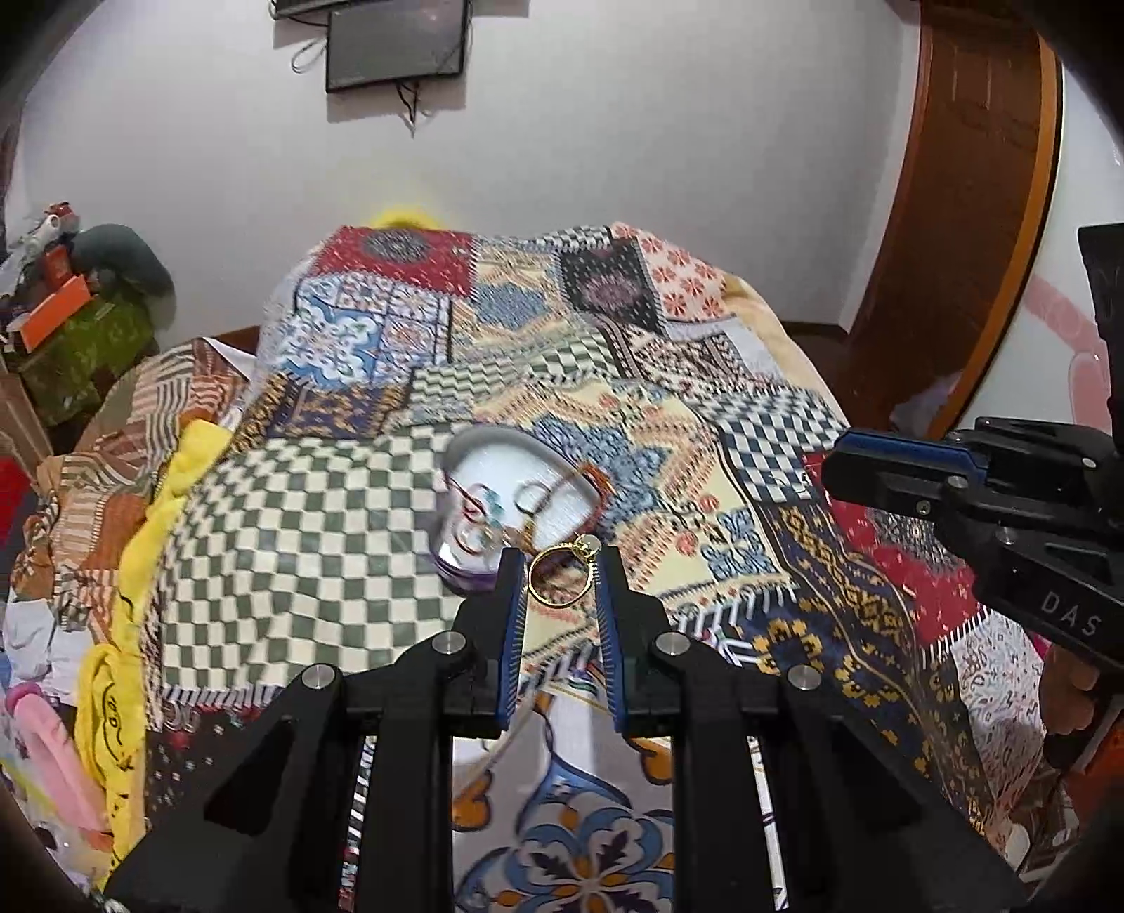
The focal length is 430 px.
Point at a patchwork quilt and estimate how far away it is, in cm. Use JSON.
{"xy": [704, 449], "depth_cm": 29.0}
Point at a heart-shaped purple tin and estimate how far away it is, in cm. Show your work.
Position in the image: (512, 490)
Edge pixels: (430, 538), (562, 457)
Apparent size = √((562 - 430)² + (538 - 457)²) = 155 px
Real size ≈ 9.4 cm
Distance = focal length · real size / apparent size = 430 · 9.4 / 155 = 26.1 cm
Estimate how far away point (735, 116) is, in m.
1.100
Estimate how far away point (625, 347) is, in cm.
45.7
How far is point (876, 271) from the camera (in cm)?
154.5
